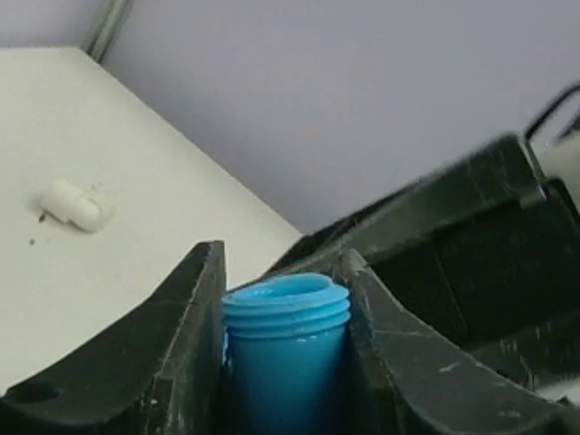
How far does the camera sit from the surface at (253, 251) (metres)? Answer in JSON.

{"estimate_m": 0.805}

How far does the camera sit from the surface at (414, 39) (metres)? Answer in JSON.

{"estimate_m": 0.841}

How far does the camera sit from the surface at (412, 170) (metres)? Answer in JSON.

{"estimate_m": 0.881}

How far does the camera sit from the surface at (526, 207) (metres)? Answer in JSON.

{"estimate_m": 0.239}

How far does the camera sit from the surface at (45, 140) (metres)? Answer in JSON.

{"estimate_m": 0.759}

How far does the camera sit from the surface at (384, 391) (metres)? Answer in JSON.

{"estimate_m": 0.077}

